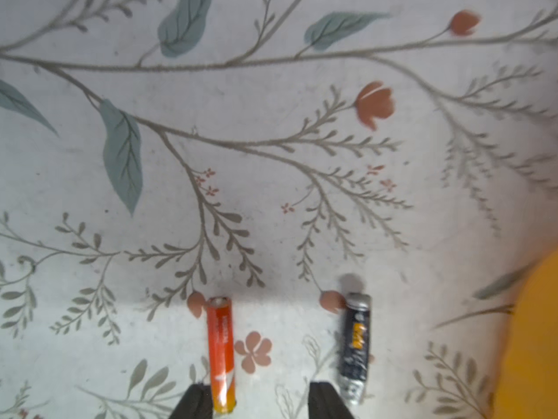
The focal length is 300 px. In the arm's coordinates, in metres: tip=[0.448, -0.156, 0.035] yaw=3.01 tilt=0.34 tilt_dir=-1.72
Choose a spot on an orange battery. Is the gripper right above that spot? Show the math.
Orange battery: pixel (219, 307)
Spot straight below the gripper: (268, 344)
Gap right in the image ~ -0.019 m
Gap up in the image ~ 0.019 m
Image right, in the arm's axes = (cos(yaw), sin(yaw)) = (cos(3.01), sin(3.01)) = (-0.991, 0.131)
Image up, in the arm's axes = (-sin(yaw), cos(yaw)) = (-0.131, -0.991)
Move = gap right * image right + gap up * image up = -0.019 * (-0.991, 0.131) + 0.019 * (-0.131, -0.991) = (0.016, -0.021) m
New position = tip + move = (0.448, -0.156) + (0.016, -0.021) = (0.464, -0.177) m
Length of the move = sqrt(0.016**2 + (-0.021)**2) = 0.026 m
Lined up (within 0.02 m)? 0.026 >= 0.02, so no
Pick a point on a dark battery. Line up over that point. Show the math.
Dark battery: pixel (357, 315)
Spot straight below the gripper: (268, 344)
Gap right in the image ~ 0.036 m
Gap up in the image ~ 0.016 m
Image right, in the arm's axes = (cos(yaw), sin(yaw)) = (cos(3.01), sin(3.01)) = (-0.991, 0.131)
Image up, in the arm's axes = (-sin(yaw), cos(yaw)) = (-0.131, -0.991)
Move = gap right * image right + gap up * image up = 0.036 * (-0.991, 0.131) + 0.016 * (-0.131, -0.991) = (-0.038, -0.011) m
New position = tip + move = (0.448, -0.156) + (-0.038, -0.011) = (0.410, -0.167) m
Length of the move = sqrt((-0.038)**2 + (-0.011)**2) = 0.040 m
Lined up to begin with (within 0.02 m)? 0.040 >= 0.02, so no
